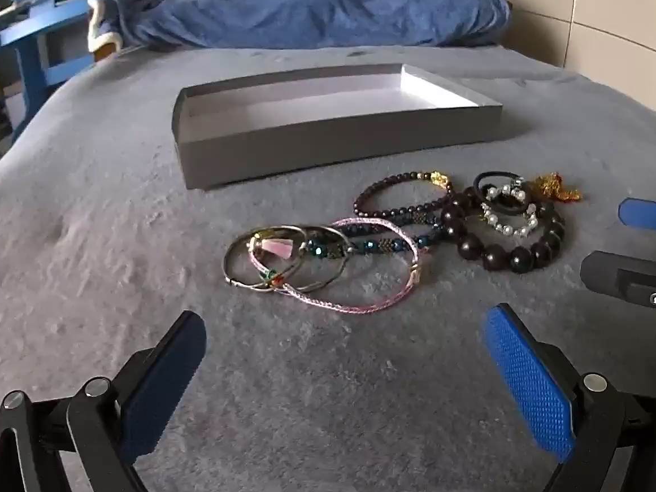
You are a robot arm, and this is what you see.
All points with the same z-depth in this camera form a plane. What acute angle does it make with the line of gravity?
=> 40 degrees.
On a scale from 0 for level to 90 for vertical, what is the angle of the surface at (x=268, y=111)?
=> 3 degrees.
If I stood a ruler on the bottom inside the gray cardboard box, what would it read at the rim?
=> 35 millimeters.
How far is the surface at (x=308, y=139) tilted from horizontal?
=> 87 degrees.
